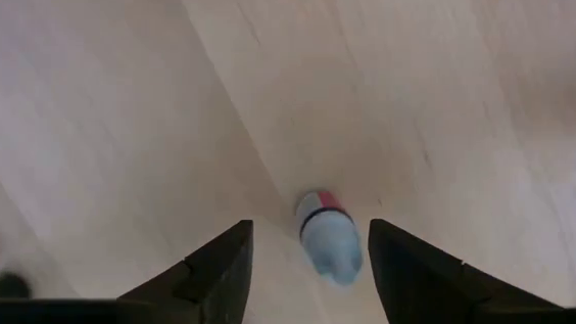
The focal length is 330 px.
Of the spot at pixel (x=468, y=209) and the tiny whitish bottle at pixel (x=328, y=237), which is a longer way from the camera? the spot at pixel (x=468, y=209)
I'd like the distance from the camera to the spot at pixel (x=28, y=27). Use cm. ~11.7 centimetres
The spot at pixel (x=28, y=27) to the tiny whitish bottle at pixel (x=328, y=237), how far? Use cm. ~12.8 centimetres
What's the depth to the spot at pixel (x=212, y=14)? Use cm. ~12.0 centimetres
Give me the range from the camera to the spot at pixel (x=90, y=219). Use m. ~0.127 metres
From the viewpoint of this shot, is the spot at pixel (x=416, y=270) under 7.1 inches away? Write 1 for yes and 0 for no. 1
